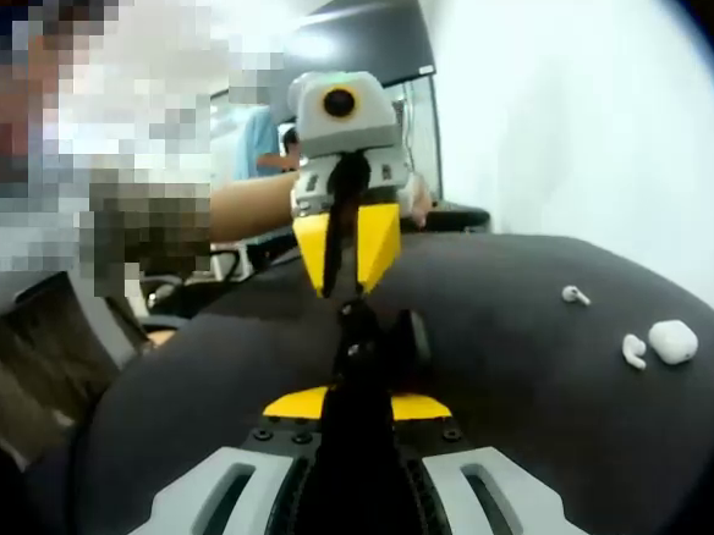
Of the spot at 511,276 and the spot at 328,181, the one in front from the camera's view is the spot at 328,181.
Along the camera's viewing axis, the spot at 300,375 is 5.7 in out.
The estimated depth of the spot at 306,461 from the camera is 2.3 in.
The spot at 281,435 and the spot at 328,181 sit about 5.9 in from each other.
